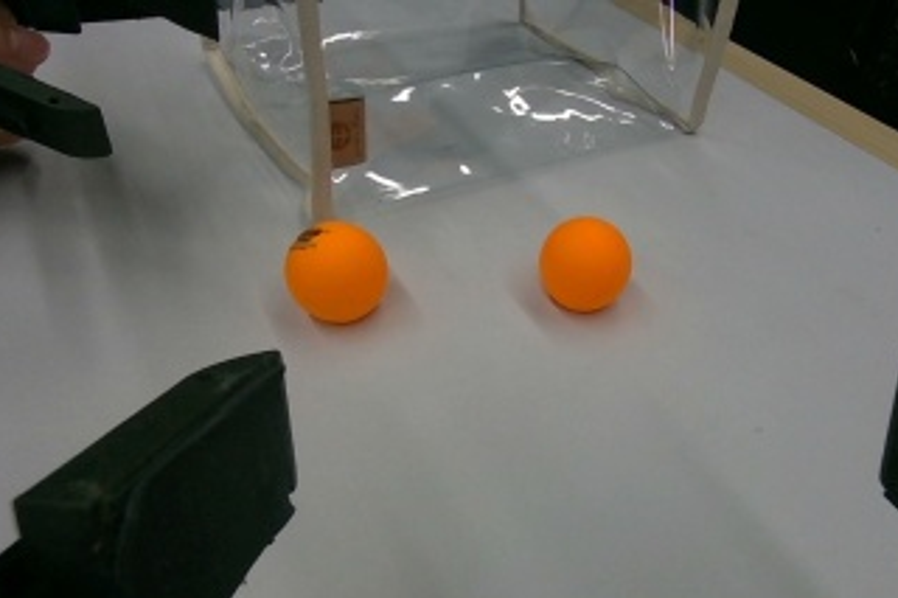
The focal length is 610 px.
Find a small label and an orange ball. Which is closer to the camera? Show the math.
Small label: pixel (349, 110), depth ~ 26.1 cm
Orange ball: pixel (335, 265), depth ~ 22.9 cm
Compare the depths: 22.9 < 26.1
Closer to the camera: orange ball
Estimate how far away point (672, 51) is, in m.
0.471
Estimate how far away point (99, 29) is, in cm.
41.1
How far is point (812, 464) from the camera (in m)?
0.229
